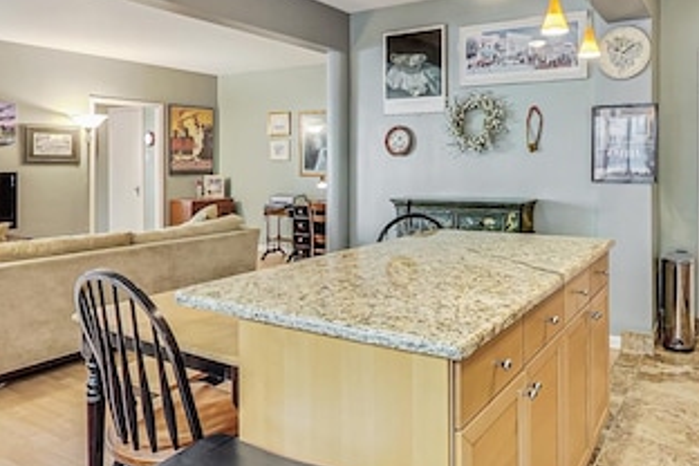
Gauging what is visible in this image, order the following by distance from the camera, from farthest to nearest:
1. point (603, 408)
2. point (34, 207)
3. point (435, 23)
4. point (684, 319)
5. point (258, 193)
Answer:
point (258, 193)
point (34, 207)
point (435, 23)
point (684, 319)
point (603, 408)

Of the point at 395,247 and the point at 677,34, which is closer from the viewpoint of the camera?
the point at 395,247

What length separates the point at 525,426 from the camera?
4.87 ft

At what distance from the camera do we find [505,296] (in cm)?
147

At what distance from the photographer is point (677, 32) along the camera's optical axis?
3.99 meters

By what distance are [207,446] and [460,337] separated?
2.18 ft

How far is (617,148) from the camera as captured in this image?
12.9ft

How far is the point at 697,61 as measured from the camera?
154 inches

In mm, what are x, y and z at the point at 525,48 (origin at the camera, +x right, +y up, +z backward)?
(1352, 1386, -4344)

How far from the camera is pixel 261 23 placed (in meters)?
4.50

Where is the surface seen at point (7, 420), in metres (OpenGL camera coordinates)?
(-1.65, -0.93, -3.15)

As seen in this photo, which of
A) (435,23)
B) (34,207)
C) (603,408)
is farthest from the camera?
(34,207)

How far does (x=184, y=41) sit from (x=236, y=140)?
7.33 feet

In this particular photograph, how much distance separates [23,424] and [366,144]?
3247 millimetres

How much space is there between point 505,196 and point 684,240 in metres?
1.36

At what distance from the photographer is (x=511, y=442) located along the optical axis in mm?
1407

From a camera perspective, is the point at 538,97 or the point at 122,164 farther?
the point at 122,164

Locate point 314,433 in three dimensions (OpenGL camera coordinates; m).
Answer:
(-0.07, -0.47, -1.38)

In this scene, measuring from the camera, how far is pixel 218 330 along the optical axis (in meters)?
1.90

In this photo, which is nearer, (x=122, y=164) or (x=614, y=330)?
(x=614, y=330)

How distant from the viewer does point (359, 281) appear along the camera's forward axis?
1.74m

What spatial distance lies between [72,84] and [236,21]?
384 centimetres

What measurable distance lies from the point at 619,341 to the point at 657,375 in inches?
24.7
